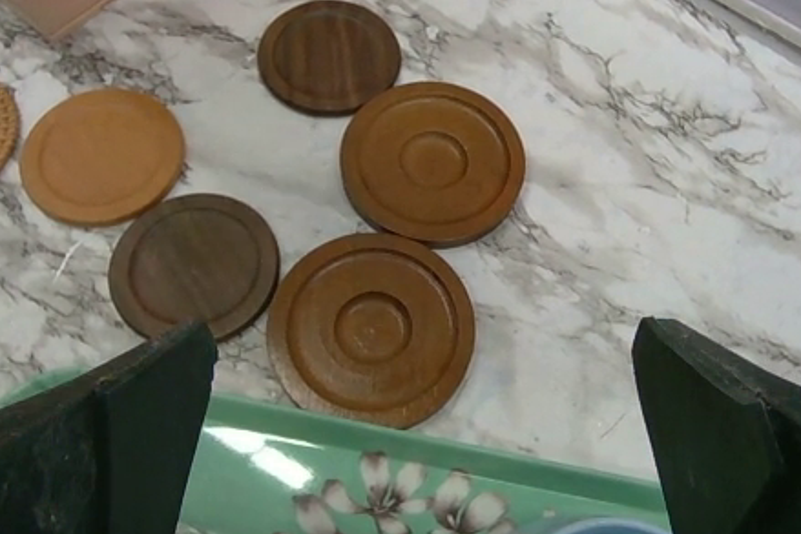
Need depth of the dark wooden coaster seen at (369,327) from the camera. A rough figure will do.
38 cm

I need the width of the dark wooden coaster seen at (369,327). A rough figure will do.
11 cm

